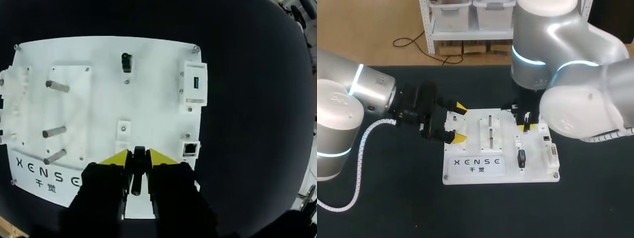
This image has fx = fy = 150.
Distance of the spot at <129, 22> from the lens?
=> 16.0 cm
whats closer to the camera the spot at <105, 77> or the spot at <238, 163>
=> the spot at <105, 77>
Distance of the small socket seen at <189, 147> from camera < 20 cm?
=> yes
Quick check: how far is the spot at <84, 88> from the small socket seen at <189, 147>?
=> 13.7 cm
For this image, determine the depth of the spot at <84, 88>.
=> 15.1 cm
